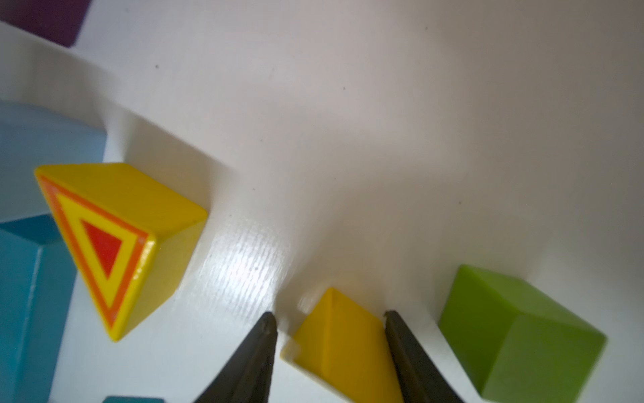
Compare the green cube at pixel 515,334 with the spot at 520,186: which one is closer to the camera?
green cube at pixel 515,334
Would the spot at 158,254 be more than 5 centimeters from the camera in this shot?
Yes
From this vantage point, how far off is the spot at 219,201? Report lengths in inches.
3.7
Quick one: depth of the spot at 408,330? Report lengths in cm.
8.5
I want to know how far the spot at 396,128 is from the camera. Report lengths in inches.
3.5
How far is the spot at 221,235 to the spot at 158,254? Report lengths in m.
0.024
